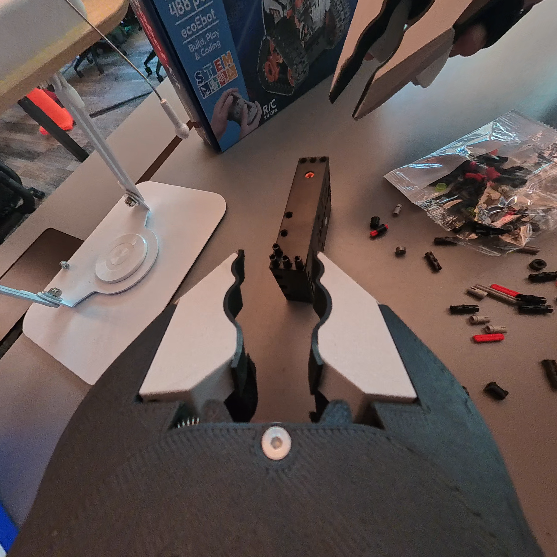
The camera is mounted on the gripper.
What's the distance to pixel (91,191) from the camera position?
[A] 22.1 inches [B] 13.9 inches [C] 8.8 inches
=> B
What's the distance to pixel (372,157) from the camera position?
[A] 6.6 inches [B] 15.1 inches [C] 4.3 inches [D] 10.0 inches
=> D
What's the distance to pixel (368,4) from the camera position?
[A] 6.1 inches [B] 3.3 inches [C] 1.8 inches
=> A
What's the distance to pixel (162,280) from the camera position?
[A] 6.0 inches [B] 3.8 inches [C] 9.4 inches
=> C
What's the distance to pixel (435,5) from the camera position?
[A] 43.3 inches [B] 10.9 inches [C] 5.5 inches [D] 21.7 inches
=> C
What's the distance to pixel (192,387) from the camera position?
[A] 2.5 inches [B] 1.2 inches
=> A
Could you work out the distance between pixel (435,5) and pixel (368,4)?
[A] 1.6 inches [B] 5.5 inches [C] 3.0 inches [D] 0.9 inches
=> A
What's the camera's distance to pixel (131,56)?
[A] 33.4 inches [B] 208.0 inches [C] 113.0 inches [D] 61.4 inches
=> C
